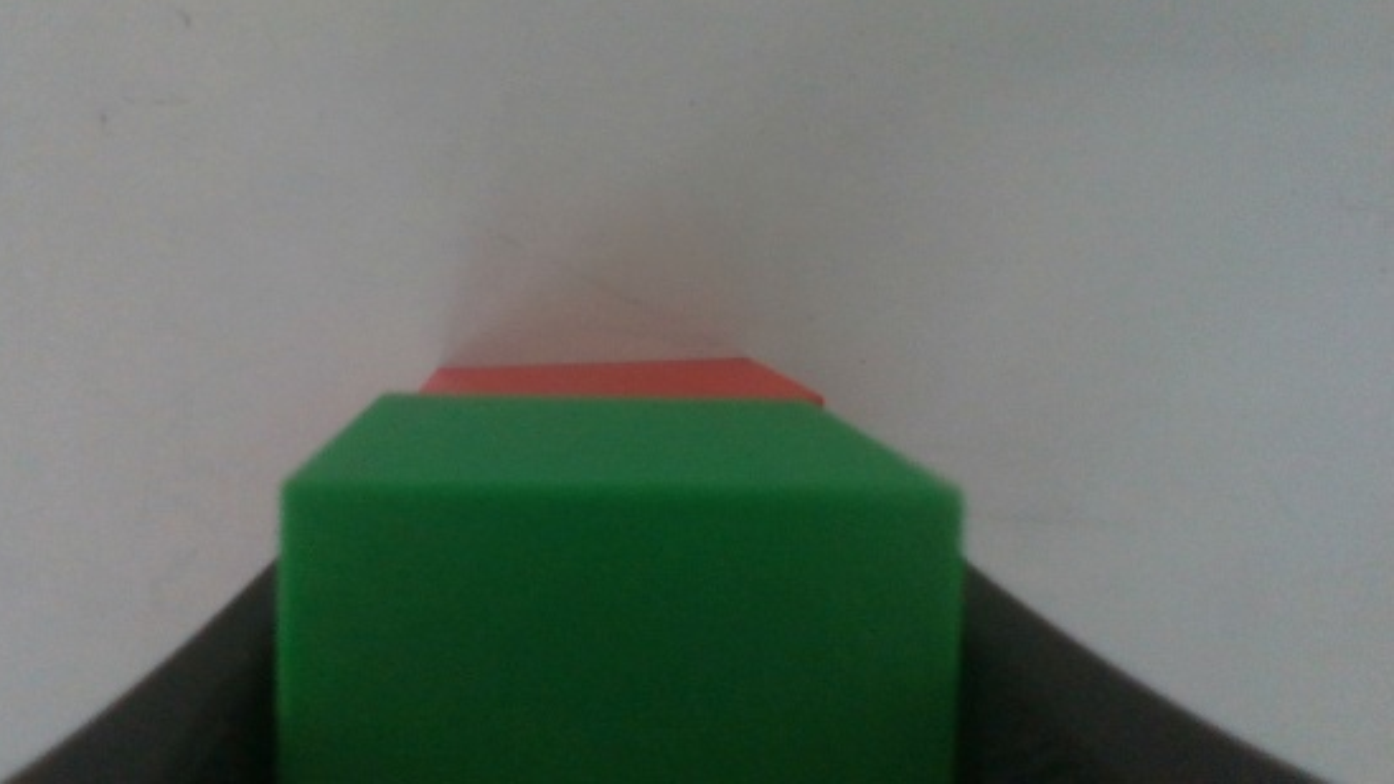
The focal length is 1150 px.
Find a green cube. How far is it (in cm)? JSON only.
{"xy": [618, 592], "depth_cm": 8.1}
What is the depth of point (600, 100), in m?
0.173
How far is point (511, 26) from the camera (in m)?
0.172
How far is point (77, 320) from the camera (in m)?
0.174
